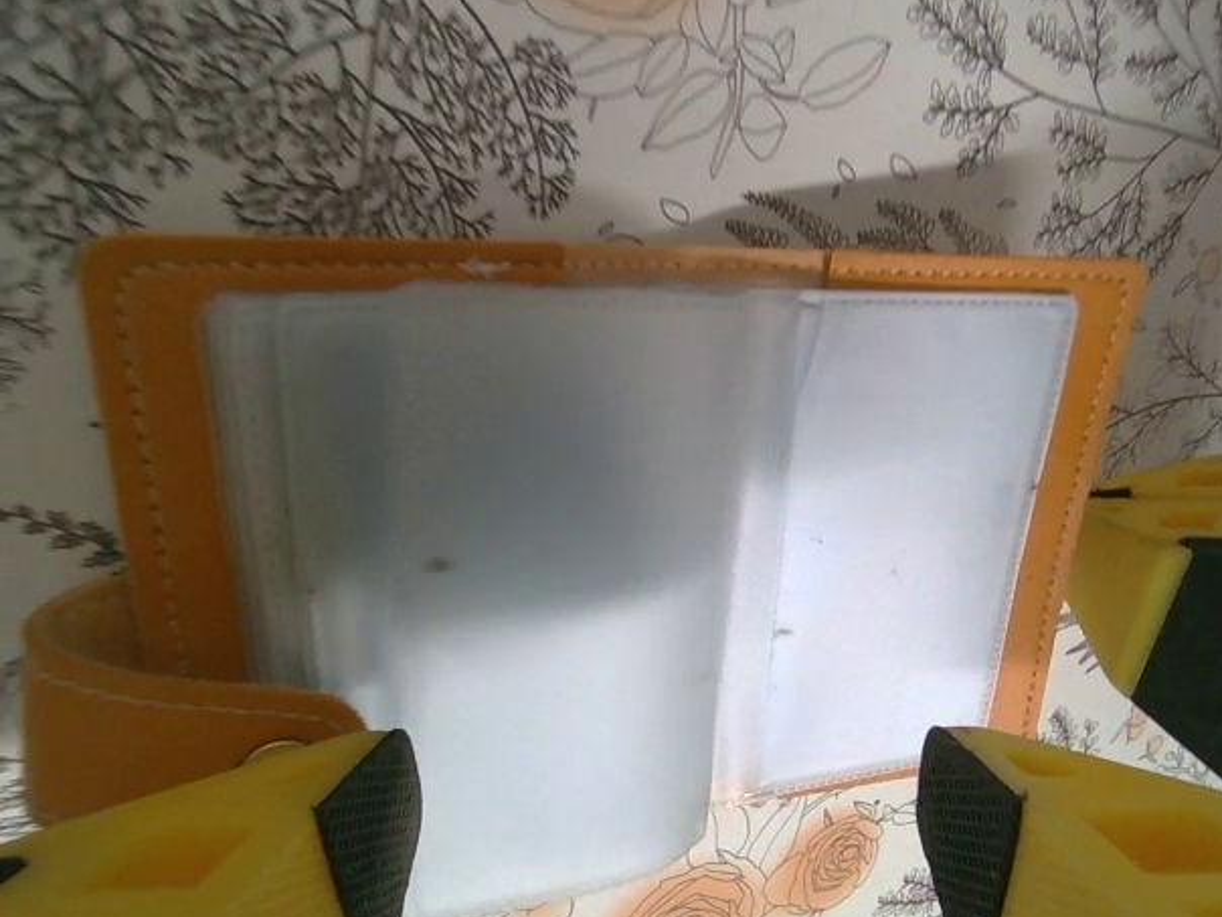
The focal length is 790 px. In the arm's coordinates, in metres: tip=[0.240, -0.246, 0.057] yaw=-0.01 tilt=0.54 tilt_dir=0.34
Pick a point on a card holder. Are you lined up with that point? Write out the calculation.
Card holder: pixel (658, 551)
Where the gripper would land: (587, 677)
Error right in the picture ≈ 0.010 m
Error up in the picture ≈ 0.018 m
Picture right, in the arm's axes = (cos(yaw), sin(yaw)) = (cos(-0.01), sin(-0.01)) = (1.000, -0.010)
Picture up, in the arm's axes = (-sin(yaw), cos(yaw)) = (0.010, 1.000)
Move = error right · picture right + error up · picture up = 0.010 · (1.000, -0.010) + 0.018 · (0.010, 1.000) = (0.010, 0.018) m
Target = tip + move = (0.240, -0.246) + (0.010, 0.018) = (0.250, -0.228) m
Length of the move = √(0.010² + 0.018²) = 0.021 m
Lined up (within 0.02 m)? 0.021 ≥ 0.02, so no
